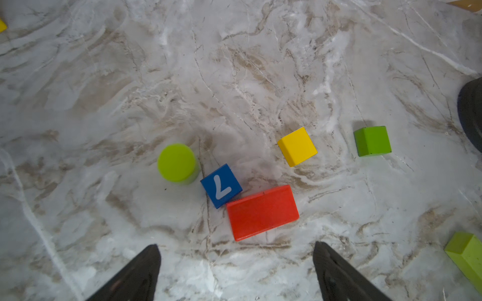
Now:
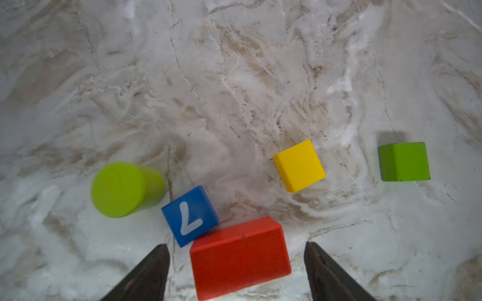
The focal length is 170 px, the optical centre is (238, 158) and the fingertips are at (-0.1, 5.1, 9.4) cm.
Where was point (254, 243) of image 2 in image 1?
[271, 198]
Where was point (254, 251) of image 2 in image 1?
[272, 203]
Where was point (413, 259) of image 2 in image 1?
[386, 213]
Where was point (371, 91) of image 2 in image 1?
[345, 92]
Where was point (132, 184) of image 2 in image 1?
[186, 159]
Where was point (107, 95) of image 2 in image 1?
[150, 101]
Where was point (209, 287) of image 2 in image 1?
[242, 230]
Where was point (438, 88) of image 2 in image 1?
[392, 88]
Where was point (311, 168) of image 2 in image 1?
[306, 147]
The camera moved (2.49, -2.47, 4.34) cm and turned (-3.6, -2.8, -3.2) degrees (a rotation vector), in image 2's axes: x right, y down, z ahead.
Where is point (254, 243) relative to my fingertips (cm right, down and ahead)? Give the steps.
In image 1: (271, 198)
Lens distortion: small
Corrected for the turn = (271, 198) rotated by (3.6, 2.8, 3.2) degrees = (277, 189)
Shift in y = 189 - 243 = -54 px
Pixels from centre = 189 - 158 = 31 px
Depth = (focal length · move down - pixels from centre · move ahead) / shift = (170 · (-2.47) - 31 · 4.34) / (-54) = (-419.9 - 134.54) / (-54) = -554.44 / (-54) = 10.3 cm
Right of the camera ≈ 1.0 cm
Down from the camera ≈ 4.8 cm
Offset = (right, down, depth) - fingertips = (1.0, 4.8, 10.3) - (-0.1, 5.1, 9.4) = (1.1, -0.3, 0.9) cm
Between the fingers? maybe
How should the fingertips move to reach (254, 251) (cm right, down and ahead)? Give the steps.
In image 1: (272, 203)
Lens distortion: small
Corrected for the turn = (272, 203) rotated by (3.6, 2.8, 3.2) degrees = (278, 194)
Shift in y = 194 - 251 = -57 px
Pixels from centre = 194 - 158 = 36 px
Depth = (focal length · move down - pixels from centre · move ahead) / shift = (170 · (-2.47) - 36 · 4.34) / (-57) = (-419.9 - 156.24) / (-57) = -576.14 / (-57) = 10.1 cm
Right of the camera ≈ 1.0 cm
Down from the camera ≈ 5.2 cm
Offset = (right, down, depth) - fingertips = (1.0, 5.2, 10.1) - (-0.1, 5.1, 9.4) = (1.1, 0.1, 0.7) cm
Between the fingers? maybe
